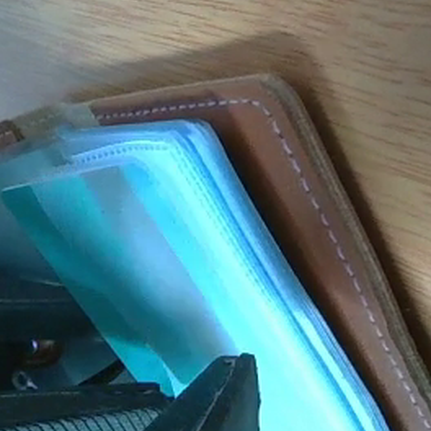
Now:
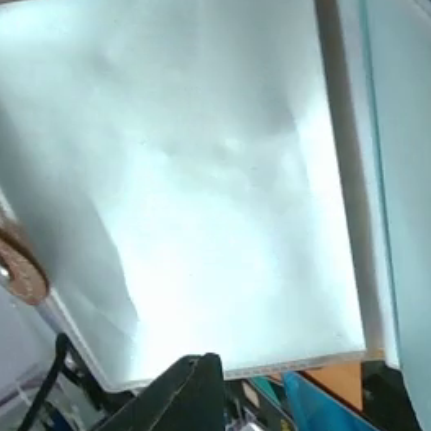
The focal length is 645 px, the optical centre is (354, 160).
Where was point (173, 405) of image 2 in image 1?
on the gripper
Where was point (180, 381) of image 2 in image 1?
on the gripper
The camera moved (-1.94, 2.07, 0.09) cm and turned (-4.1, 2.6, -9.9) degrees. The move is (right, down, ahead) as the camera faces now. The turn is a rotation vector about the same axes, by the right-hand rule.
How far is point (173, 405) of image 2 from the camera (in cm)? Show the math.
Match in image 1: it moves with the camera, so can't triangulate
Depth by eye: about 7.7 cm
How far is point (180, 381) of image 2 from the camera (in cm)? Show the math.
Match in image 1: it moves with the camera, so can't triangulate
Depth by eye: about 8.2 cm
